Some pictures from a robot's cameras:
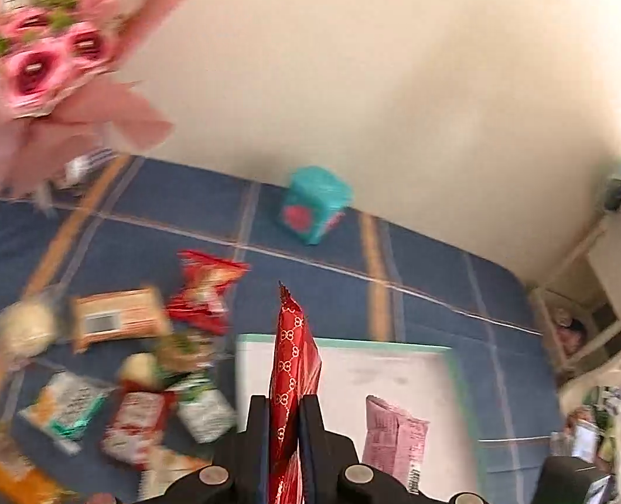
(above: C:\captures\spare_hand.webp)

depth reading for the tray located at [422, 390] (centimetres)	40.1
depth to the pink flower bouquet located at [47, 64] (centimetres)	26.5
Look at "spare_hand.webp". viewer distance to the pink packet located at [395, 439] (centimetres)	22.6
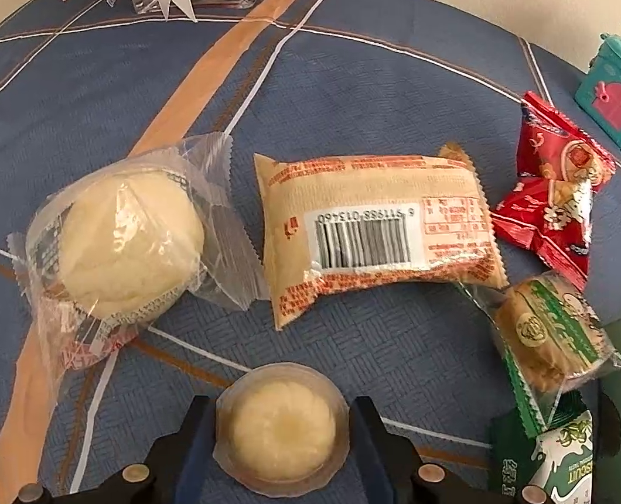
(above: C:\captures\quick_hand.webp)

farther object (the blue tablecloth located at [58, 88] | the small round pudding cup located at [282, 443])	blue tablecloth
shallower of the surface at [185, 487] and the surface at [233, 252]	surface at [185, 487]
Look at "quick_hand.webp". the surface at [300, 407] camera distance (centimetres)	8.3
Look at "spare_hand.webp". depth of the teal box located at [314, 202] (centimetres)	47.1
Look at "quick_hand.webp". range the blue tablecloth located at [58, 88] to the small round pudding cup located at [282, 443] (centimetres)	26.2
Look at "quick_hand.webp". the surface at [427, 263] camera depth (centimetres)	11.9
